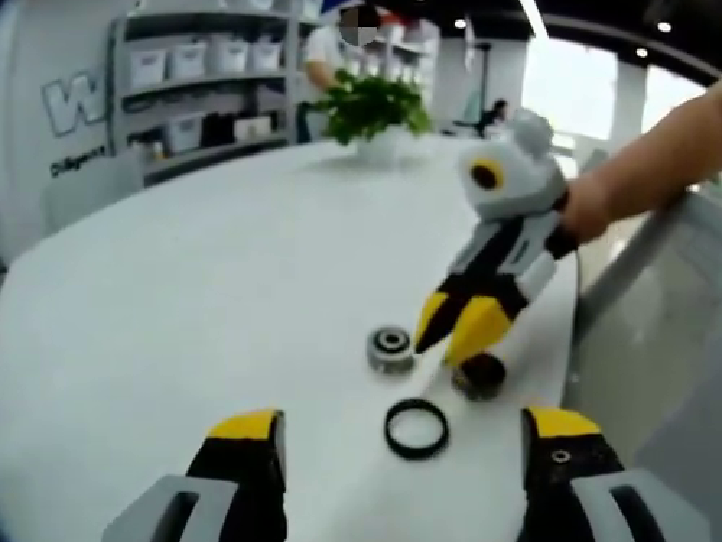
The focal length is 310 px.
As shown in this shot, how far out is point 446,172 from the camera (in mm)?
833

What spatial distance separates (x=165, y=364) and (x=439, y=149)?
124.3cm

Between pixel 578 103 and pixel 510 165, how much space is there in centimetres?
506.7

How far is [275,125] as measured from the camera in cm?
251.0

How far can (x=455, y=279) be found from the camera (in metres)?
0.227

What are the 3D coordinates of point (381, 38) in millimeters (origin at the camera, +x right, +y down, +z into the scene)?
(150, -2609, 2727)

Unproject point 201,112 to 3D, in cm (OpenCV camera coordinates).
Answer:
(-132.7, -125.8, 200.1)

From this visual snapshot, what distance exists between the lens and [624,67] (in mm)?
2520

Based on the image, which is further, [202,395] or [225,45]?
[225,45]

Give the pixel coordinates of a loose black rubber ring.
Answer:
(419, 427)

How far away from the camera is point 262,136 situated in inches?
88.49

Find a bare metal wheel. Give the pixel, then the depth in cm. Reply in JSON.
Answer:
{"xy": [392, 349], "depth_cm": 24.0}

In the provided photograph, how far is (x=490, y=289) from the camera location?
191 millimetres

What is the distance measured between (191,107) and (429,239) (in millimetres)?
2414

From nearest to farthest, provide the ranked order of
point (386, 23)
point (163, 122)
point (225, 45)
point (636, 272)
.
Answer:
1. point (636, 272)
2. point (225, 45)
3. point (163, 122)
4. point (386, 23)

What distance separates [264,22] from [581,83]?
441.2cm

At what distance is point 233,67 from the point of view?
66.96 inches

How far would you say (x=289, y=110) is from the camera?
2.216 metres

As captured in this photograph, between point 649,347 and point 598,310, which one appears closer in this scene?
point 649,347
